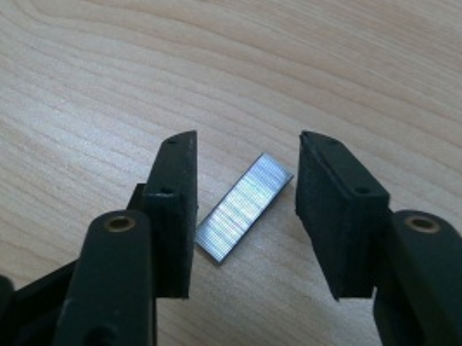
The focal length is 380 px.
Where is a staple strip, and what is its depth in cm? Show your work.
Location: (244, 206)
Edge pixels: (204, 250), (279, 164)
Span in the image = sqrt((279 - 204)^2 + (250 - 164)^2) = 114 px
Real span: about 3.5 cm
Depth = focal length * real span / span in the image = 380 * 3.5 / 114 = 11.7 cm
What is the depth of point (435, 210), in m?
0.12
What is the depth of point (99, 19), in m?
0.16
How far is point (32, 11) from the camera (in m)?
0.16
